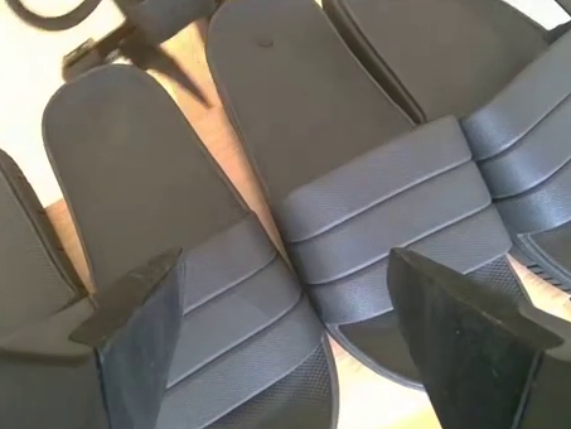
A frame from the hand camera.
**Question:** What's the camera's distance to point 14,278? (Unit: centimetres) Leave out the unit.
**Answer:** 18.8

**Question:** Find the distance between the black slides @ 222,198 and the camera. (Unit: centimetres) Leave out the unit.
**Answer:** 19.8

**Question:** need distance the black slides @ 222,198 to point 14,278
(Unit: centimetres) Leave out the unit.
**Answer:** 11.0

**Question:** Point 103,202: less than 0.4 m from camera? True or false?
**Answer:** true

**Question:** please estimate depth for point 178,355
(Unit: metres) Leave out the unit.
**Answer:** 0.162

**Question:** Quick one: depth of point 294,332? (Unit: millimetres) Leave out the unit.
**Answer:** 175

